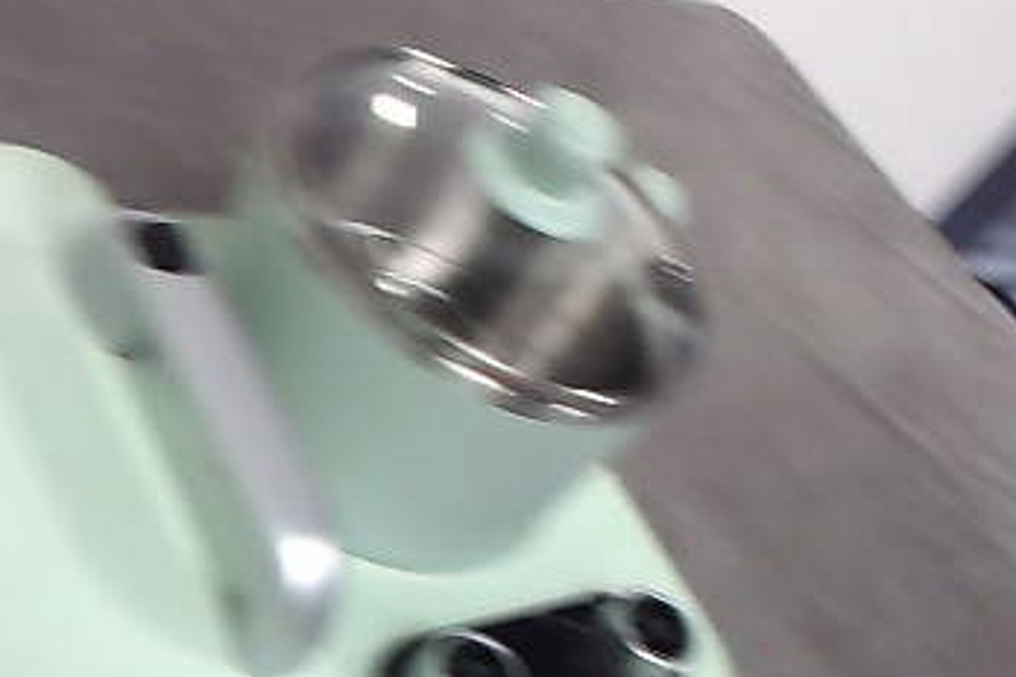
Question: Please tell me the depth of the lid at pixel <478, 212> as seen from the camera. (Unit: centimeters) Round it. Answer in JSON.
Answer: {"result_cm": 44}

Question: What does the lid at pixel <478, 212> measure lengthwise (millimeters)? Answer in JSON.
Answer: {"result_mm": 152}

